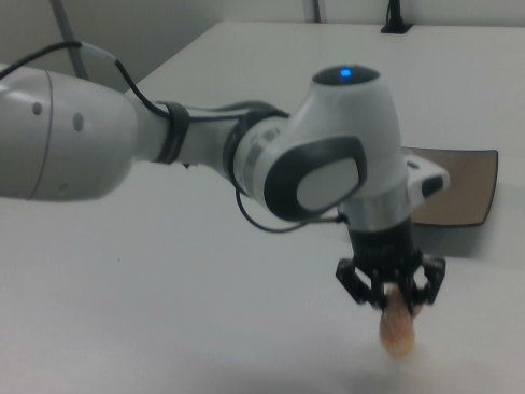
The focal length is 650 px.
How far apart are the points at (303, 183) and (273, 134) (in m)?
0.06
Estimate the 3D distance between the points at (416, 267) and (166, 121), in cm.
34.0
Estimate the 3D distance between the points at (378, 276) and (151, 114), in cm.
33.6
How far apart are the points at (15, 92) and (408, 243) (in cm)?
45.6
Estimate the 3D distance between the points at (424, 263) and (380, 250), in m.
0.07
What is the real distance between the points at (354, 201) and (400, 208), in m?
0.05
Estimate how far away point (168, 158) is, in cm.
68.8
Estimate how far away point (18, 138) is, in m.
0.49
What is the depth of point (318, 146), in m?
0.63
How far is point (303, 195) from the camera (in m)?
0.63
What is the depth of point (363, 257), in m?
0.75
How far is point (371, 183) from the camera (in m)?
0.69
